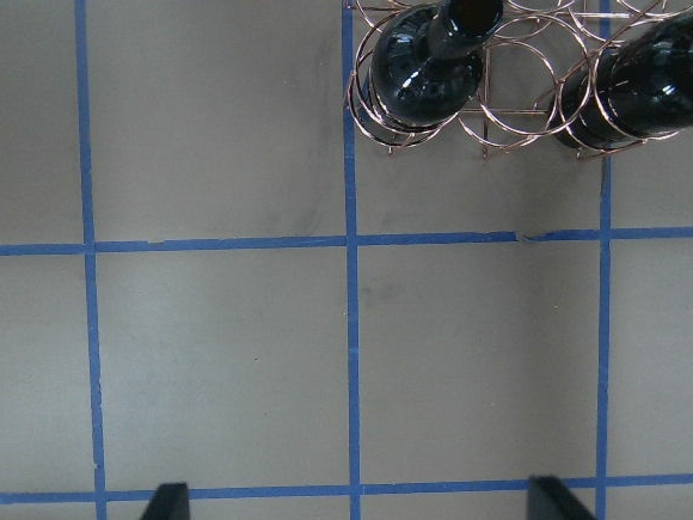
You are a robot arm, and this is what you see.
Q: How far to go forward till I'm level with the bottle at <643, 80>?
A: ~8.4 in
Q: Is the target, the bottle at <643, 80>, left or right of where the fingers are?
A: right
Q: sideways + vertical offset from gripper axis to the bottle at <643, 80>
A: 8.0 in right, then 6.8 in up
